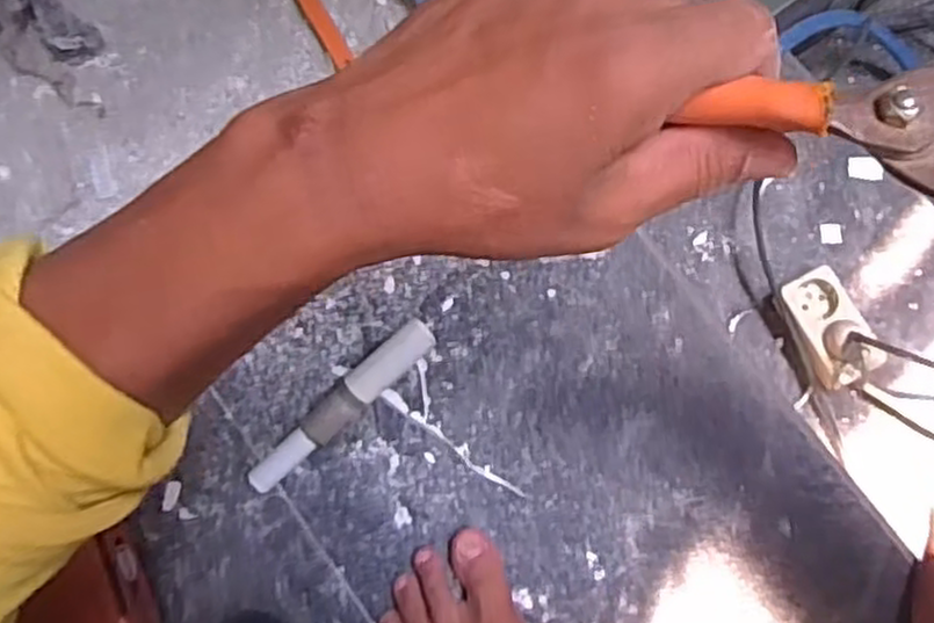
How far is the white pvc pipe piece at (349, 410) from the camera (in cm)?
62.4
